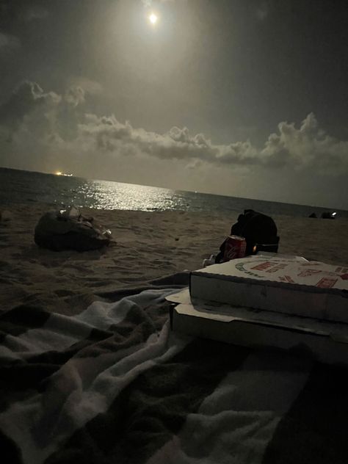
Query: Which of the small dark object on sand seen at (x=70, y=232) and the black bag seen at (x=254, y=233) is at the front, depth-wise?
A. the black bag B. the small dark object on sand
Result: A. the black bag
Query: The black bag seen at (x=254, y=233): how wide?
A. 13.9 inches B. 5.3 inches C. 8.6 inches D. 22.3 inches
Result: C. 8.6 inches
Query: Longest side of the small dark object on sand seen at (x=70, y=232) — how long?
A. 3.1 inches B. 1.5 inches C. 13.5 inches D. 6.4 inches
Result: C. 13.5 inches
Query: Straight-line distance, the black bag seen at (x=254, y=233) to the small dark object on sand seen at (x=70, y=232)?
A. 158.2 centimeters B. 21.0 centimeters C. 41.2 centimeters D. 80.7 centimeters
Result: D. 80.7 centimeters
